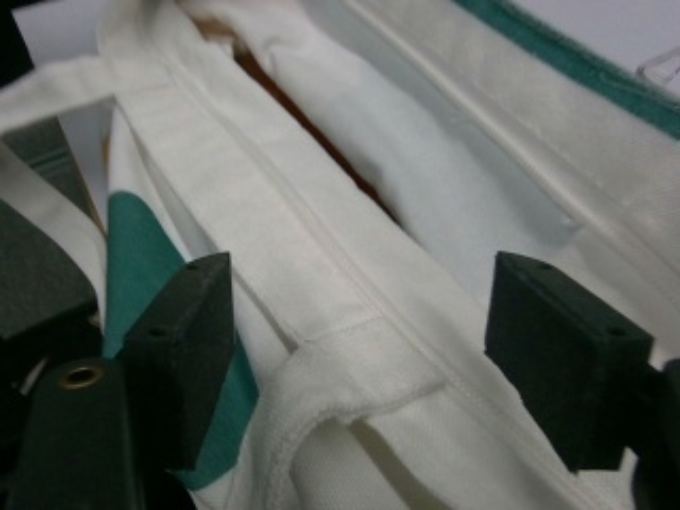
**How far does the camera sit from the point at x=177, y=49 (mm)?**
~250 mm

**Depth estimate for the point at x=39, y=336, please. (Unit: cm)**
~38.2 cm

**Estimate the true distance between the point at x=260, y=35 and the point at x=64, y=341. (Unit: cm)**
~27.8 cm

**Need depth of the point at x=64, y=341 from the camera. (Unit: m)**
~0.356 m

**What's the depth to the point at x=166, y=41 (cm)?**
~25.3 cm

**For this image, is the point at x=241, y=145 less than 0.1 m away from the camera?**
no

